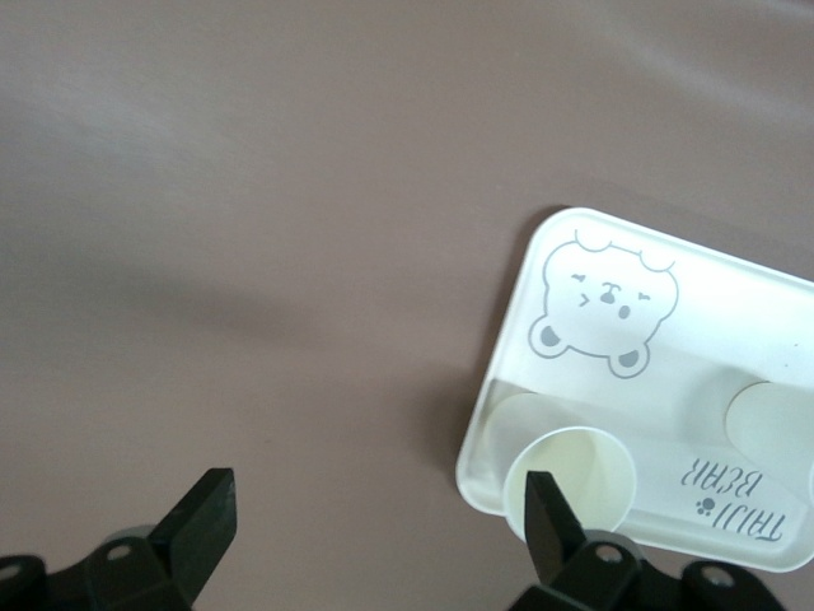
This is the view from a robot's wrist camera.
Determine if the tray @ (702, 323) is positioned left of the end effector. nope
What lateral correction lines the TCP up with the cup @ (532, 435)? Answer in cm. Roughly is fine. 8 centimeters to the right
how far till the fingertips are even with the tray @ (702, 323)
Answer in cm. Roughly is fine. roughly 19 centimeters
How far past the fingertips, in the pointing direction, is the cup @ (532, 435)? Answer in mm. roughly 106 millimeters
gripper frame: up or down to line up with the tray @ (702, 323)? up
